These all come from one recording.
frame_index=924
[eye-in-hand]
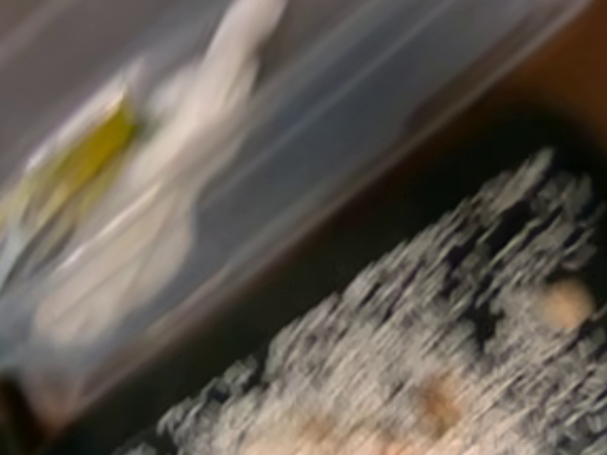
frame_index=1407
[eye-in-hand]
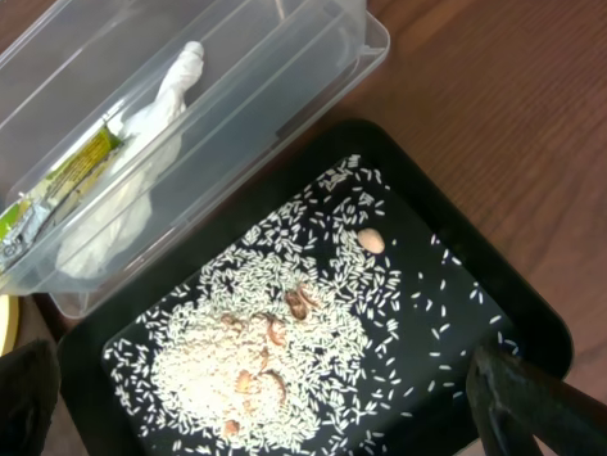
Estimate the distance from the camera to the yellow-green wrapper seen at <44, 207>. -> Roughly 0.24 metres.
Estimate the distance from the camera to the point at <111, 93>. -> Somewhere near 0.32 metres.
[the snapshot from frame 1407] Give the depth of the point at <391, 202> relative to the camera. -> 0.29 metres from the camera.
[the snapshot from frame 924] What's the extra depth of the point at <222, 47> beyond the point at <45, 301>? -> Around 0.07 metres, I think.
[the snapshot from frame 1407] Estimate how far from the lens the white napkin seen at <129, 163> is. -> 0.21 metres from the camera.
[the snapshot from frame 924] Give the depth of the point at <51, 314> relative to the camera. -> It's about 0.26 metres away.
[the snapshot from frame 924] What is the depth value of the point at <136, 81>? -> 0.34 metres.
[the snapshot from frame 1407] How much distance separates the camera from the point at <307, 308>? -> It's about 0.28 metres away.
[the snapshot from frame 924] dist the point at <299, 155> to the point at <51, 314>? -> It's about 0.11 metres.
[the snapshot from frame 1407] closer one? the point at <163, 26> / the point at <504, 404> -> The point at <504, 404>.
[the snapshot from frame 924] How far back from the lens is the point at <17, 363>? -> Depth: 0.27 metres.
